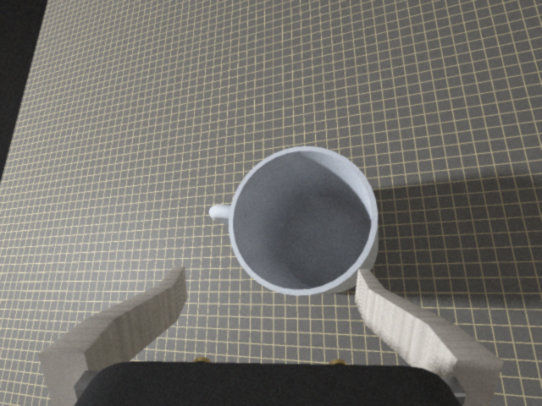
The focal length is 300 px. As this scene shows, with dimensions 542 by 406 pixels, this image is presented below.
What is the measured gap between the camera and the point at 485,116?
258 mm

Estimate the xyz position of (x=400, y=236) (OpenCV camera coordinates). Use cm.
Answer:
(10.8, 2.8, 25.5)

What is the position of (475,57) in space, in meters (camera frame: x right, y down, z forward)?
(0.184, -0.130, 0.274)

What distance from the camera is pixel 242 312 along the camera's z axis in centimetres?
28.2

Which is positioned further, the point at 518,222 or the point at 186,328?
the point at 186,328

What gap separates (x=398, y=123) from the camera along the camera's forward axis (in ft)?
0.921

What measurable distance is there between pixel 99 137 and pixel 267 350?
13.54 inches

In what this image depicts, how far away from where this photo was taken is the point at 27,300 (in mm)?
373

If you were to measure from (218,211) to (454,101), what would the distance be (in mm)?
228

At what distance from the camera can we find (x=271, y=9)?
368 mm

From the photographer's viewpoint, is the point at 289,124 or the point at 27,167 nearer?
the point at 289,124

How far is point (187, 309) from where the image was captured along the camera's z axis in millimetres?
301

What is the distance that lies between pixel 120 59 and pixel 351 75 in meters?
0.332

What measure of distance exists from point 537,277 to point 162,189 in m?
0.349

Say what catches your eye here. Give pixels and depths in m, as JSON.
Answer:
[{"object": "mug", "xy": [303, 222], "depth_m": 0.282}]

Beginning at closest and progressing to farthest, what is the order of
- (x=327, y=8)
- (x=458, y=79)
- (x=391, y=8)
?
(x=458, y=79) → (x=391, y=8) → (x=327, y=8)

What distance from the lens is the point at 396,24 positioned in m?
0.308

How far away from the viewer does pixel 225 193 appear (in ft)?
1.055
